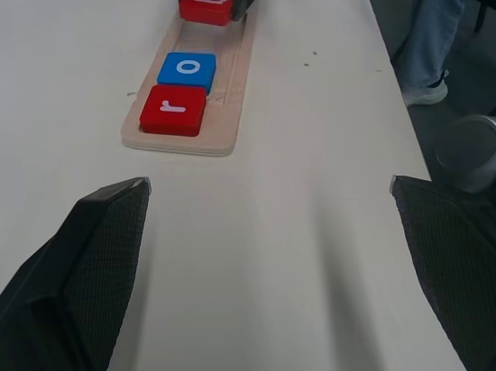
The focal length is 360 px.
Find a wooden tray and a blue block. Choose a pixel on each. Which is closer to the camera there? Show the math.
Wooden tray: at (229, 42), depth ≈ 25.7 cm
Blue block: at (183, 68), depth ≈ 21.9 cm
Compare the depths: 21.9 < 25.7
Closer to the camera: blue block
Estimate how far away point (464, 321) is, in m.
0.07
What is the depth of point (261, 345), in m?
0.13
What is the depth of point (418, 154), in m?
0.20
